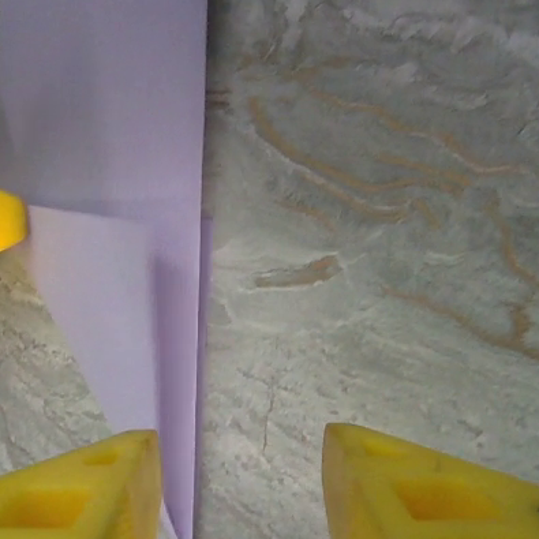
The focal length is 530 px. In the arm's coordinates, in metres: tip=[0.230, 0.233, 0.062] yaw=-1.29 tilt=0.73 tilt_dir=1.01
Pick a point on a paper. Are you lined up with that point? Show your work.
Paper: pixel (103, 4)
Spot straight below the gripper: (338, 402)
Offset right in the picture ≈ -0.073 m
Offset up in the picture ≈ 0.124 m
Picture right, in the arm's axes = (cos(yaw), sin(yaw)) = (cos(-1.29), sin(-1.29)) = (0.277, -0.961)
Picture up, in the arm's axes = (-sin(yaw), cos(yaw)) = (0.961, 0.277)
Move = offset right × picture right + offset up × picture up = -0.073 × (0.277, -0.961) + 0.124 × (0.961, 0.277) = (0.099, 0.105) m
Target = tip + move = (0.230, 0.233) + (0.099, 0.105) = (0.329, 0.338) m
Distance to move = √(0.099² + 0.105²) = 0.144 m
Lined up (within 0.02 m)? 0.144 ≥ 0.02, so no
